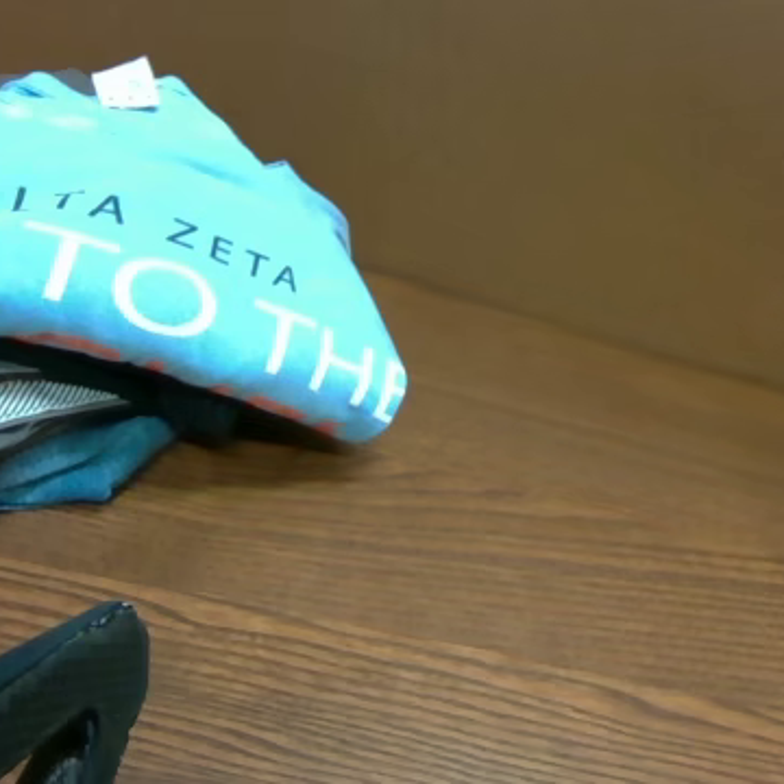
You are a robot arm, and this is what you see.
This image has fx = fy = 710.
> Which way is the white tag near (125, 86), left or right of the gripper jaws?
Left
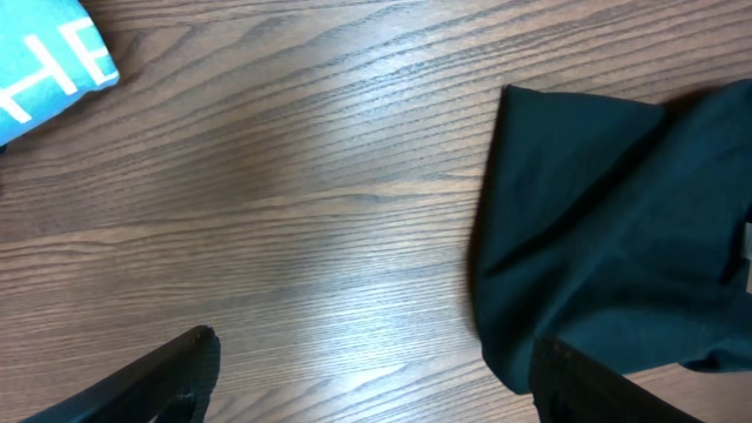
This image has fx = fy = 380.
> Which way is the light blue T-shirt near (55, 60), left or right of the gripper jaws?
Left
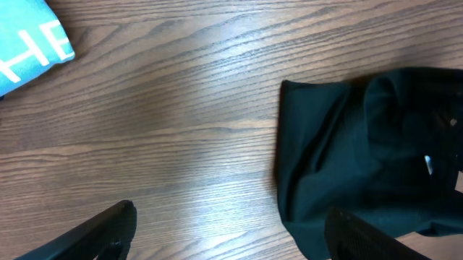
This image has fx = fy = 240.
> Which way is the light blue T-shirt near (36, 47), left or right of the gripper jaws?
Left
